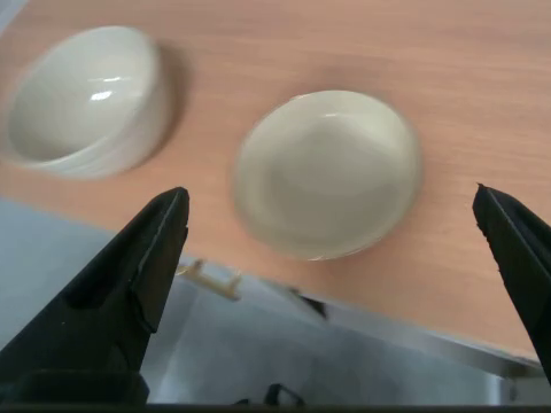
Comparing point x=162, y=181 with point x=386, y=154, the nearer to the camera is point x=386, y=154.
Comparing point x=88, y=72 with point x=262, y=352, the nearer to the camera is point x=88, y=72.
Comparing point x=380, y=272 with point x=84, y=219, the nearer to the camera is point x=380, y=272.
The depth of point x=459, y=109 is 291 millimeters.
In the real scene, point x=88, y=72 and point x=162, y=181 are separated by 142 millimeters, point to point.
